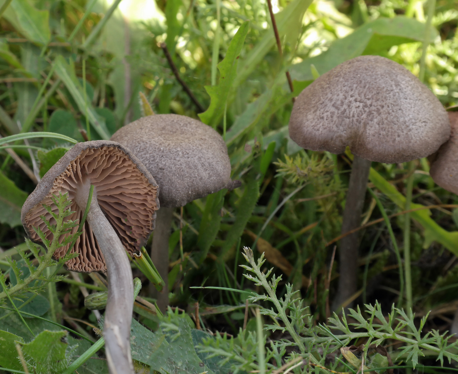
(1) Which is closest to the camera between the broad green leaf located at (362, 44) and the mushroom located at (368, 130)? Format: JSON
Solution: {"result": "mushroom"}
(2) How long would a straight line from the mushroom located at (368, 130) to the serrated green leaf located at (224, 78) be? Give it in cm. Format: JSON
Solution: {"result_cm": 3.6}
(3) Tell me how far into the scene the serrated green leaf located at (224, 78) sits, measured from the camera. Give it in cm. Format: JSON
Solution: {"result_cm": 13.2}
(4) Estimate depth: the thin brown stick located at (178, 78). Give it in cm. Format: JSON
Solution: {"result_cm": 15.3}
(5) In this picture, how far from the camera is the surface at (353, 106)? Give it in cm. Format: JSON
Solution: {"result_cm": 12.0}
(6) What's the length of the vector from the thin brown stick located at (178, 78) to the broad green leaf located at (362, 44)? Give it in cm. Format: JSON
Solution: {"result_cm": 5.1}
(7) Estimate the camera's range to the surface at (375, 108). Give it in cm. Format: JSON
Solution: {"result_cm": 11.9}
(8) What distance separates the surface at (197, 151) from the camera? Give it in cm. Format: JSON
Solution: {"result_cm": 11.8}
